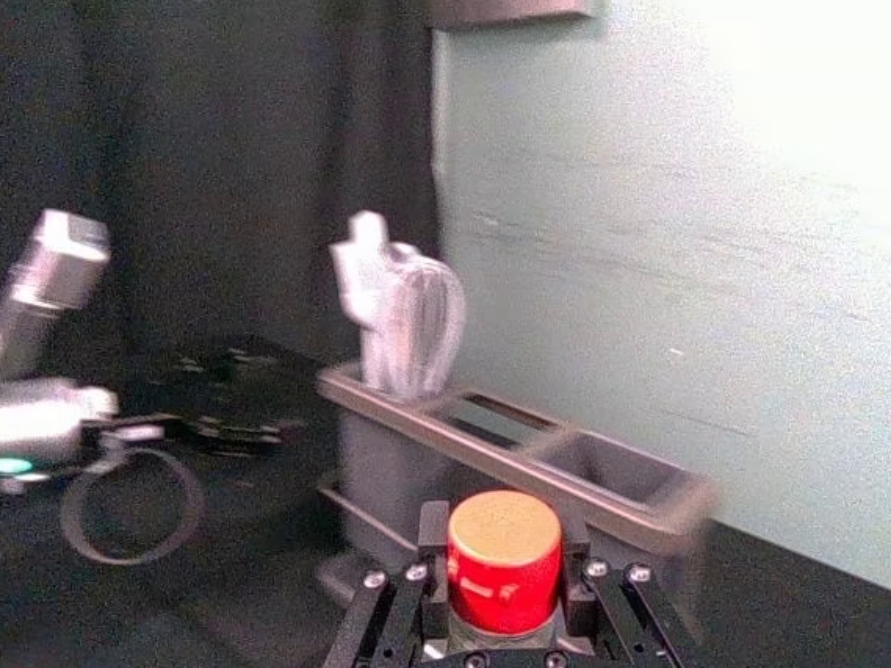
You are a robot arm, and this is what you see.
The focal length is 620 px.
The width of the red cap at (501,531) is 0.9 in.
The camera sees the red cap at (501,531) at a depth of 5.4 in.
